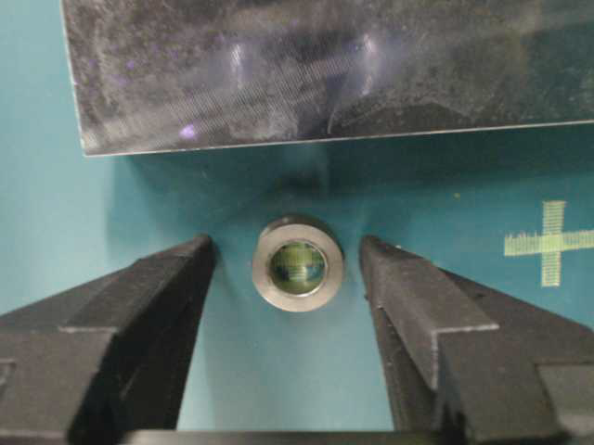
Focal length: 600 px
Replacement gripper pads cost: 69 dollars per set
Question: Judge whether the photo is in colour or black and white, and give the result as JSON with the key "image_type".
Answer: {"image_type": "colour"}

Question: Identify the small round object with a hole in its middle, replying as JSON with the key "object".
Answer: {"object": "metal ring"}

Question: Work out how far the teal table at (x=231, y=389) is from the camera's viewpoint. Tell me briefly.
Answer: About 183 millimetres.

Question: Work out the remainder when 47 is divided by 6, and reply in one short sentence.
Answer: The remainder is 5.

Question: Is it the washer at (x=299, y=263) or point (x=354, y=88) that's farther from the camera? Answer in a sentence.
Answer: The washer at (x=299, y=263) is more distant.

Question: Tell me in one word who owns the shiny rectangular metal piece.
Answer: Unknown

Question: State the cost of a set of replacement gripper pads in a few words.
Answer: 69 dollars per set

